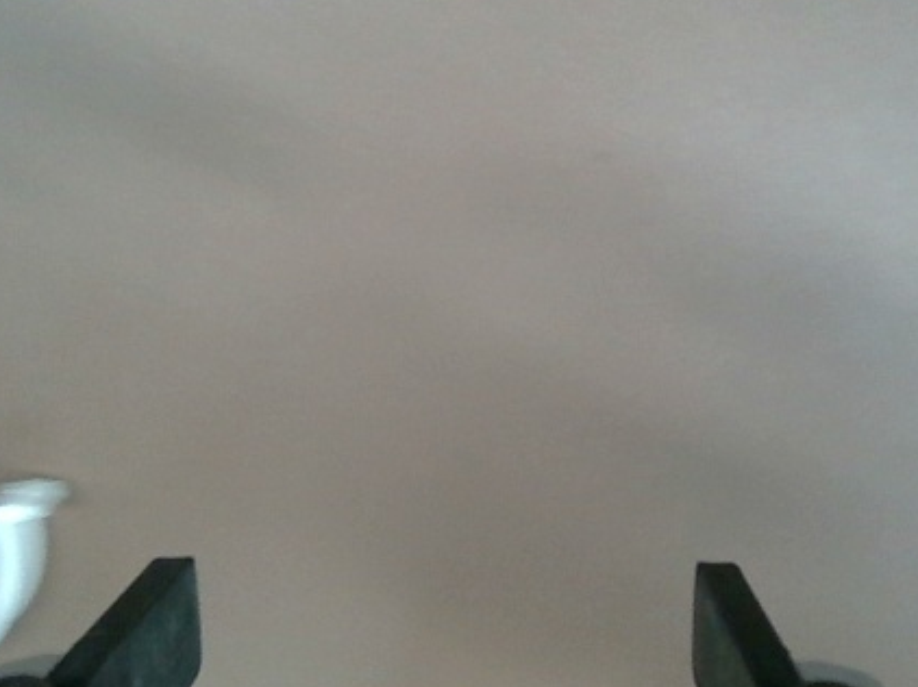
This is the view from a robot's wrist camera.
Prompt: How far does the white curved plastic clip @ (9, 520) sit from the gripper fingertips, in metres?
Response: Looks like 0.325 metres.

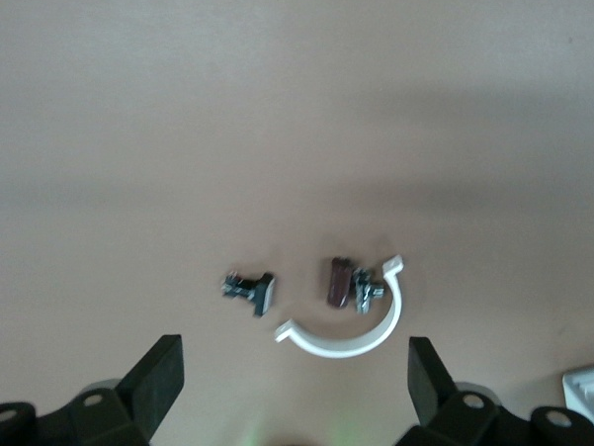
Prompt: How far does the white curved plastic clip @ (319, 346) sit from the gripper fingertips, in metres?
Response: Looks like 0.392 metres.

